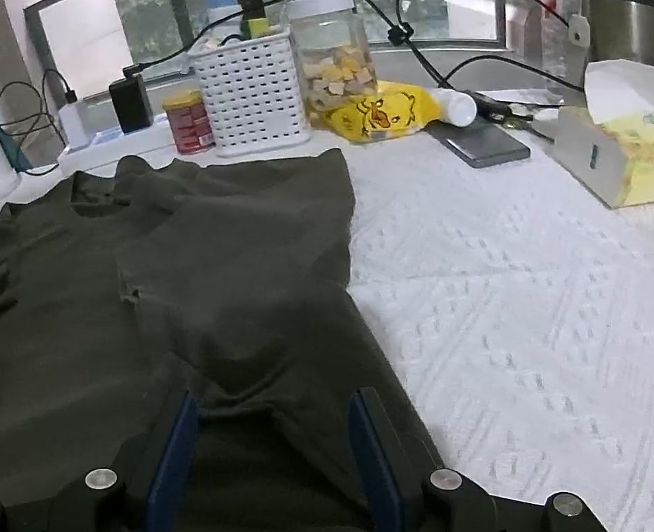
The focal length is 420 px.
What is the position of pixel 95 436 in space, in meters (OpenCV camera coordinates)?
(-0.108, 0.081, 0.168)

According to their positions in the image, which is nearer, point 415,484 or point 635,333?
point 415,484

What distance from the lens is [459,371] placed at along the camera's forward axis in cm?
18.5

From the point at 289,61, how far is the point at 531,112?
0.852 ft

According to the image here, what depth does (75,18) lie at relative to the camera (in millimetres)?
1502

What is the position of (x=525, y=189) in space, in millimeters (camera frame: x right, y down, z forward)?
(153, -59, 297)

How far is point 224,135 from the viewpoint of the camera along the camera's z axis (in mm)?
396

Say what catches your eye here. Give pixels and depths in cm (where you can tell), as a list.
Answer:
- red can [191,119]: 41.1 cm
- white basket [252,92]: 37.1 cm
- tissue box [633,161]

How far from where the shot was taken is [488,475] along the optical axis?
144mm

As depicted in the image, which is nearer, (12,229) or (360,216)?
(360,216)

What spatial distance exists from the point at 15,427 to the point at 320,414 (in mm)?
164

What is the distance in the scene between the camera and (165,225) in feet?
0.953

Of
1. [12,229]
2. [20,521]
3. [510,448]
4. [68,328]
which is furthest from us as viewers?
[12,229]

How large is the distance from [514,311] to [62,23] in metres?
2.195

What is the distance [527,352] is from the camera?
18.7cm

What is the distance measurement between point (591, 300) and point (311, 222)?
0.174m

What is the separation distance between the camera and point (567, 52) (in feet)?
1.076

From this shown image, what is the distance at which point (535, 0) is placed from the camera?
36.0 cm
